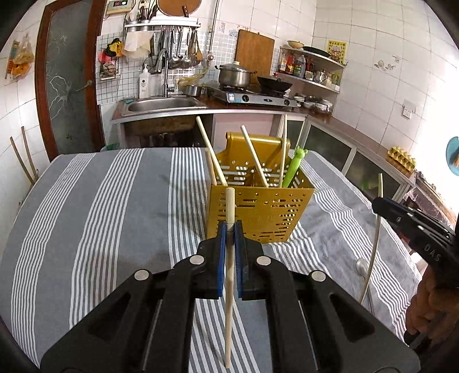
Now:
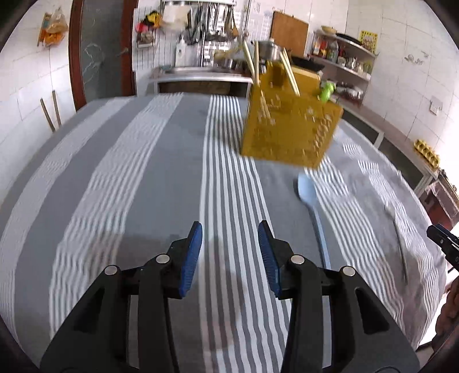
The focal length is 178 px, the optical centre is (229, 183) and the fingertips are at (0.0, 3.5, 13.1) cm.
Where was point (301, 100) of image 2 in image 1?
[267, 191]
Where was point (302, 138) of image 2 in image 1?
[269, 222]
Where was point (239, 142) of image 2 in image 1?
[204, 220]
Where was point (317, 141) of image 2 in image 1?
[283, 222]
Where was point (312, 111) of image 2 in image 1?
[279, 200]
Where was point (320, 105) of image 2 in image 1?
[287, 193]
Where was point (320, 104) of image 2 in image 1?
[287, 191]
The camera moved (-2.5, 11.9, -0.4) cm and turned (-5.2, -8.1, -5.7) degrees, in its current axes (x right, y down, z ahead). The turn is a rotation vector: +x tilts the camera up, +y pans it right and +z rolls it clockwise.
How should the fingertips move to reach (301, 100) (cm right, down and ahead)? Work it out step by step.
Same point in image 1: (267, 191)
Lens distortion: too large to triangulate
Estimated depth ≈ 22.5 cm
Right of the camera ≈ 10.6 cm
Down from the camera ≈ -12.1 cm
From the fingertips = (right, down, depth) − fingertips = (10.6, -12.1, 22.5) − (0.0, 3.5, 13.1) = (10.6, -15.6, 9.4) cm
Between the fingers? no
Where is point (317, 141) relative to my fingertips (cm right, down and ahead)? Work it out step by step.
Same point in image 1: (283, 222)
Lens distortion: too large to triangulate
Estimated depth ≈ 26.7 cm
Right of the camera ≈ 14.9 cm
Down from the camera ≈ -7.0 cm
From the fingertips = (right, down, depth) − fingertips = (14.9, -7.0, 26.7) − (0.0, 3.5, 13.1) = (14.9, -10.5, 13.6) cm
Between the fingers? no
